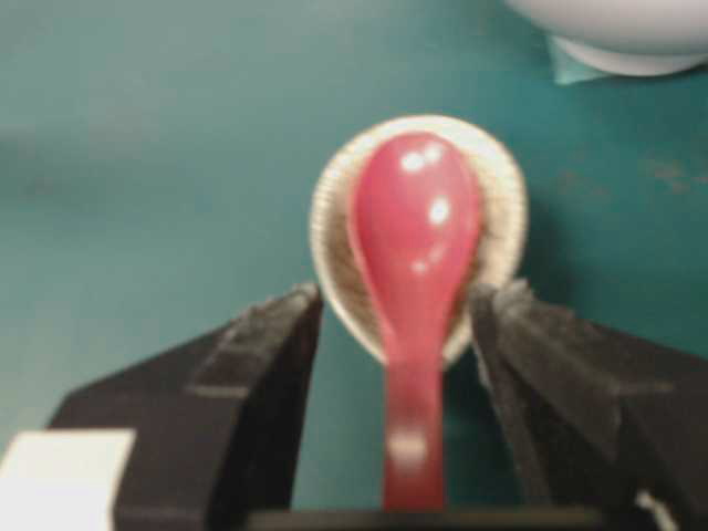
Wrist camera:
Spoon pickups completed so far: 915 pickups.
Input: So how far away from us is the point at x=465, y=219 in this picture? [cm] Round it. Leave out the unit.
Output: 21
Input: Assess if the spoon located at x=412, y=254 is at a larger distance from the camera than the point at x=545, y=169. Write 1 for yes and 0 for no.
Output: 0
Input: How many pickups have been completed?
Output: So far, 915 pickups have been completed.
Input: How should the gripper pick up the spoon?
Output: Close the jaws gently on its narrow handle and lift it slowly.
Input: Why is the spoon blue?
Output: The spoon isn't blue; it is a pinkish red.
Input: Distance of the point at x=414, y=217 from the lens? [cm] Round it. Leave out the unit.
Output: 22
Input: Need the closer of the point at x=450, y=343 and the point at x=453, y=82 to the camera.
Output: point at x=450, y=343
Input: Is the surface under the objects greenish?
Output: Yes, it's blue-green.
